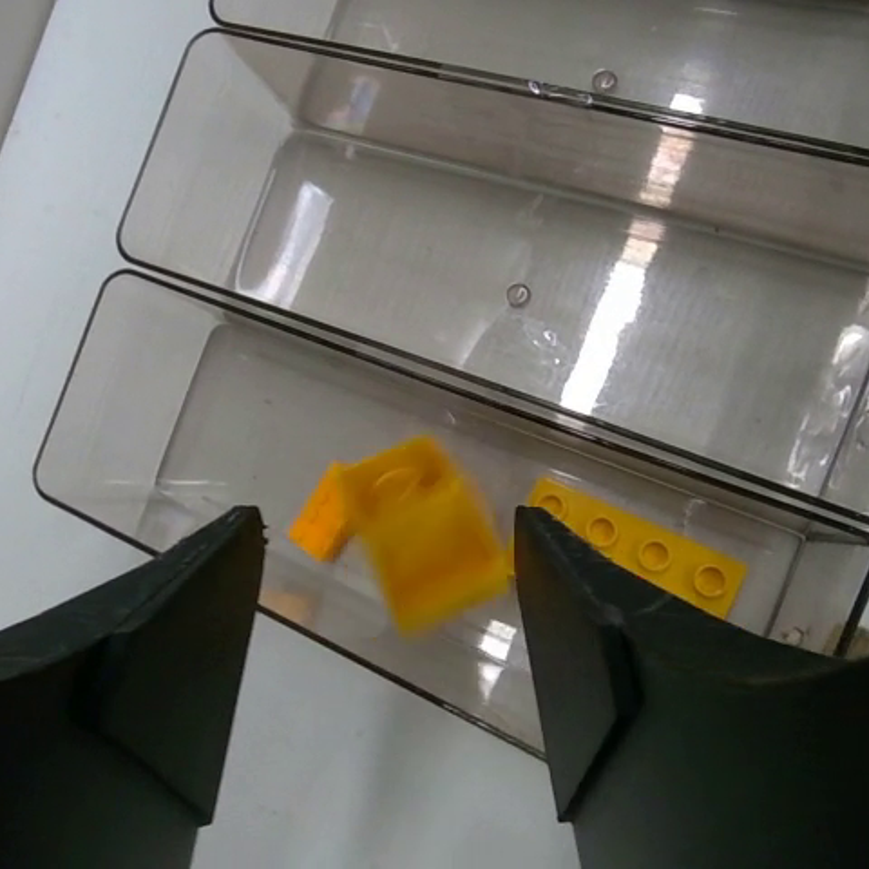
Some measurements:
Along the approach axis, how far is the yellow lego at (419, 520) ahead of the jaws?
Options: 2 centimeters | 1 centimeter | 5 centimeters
2 centimeters
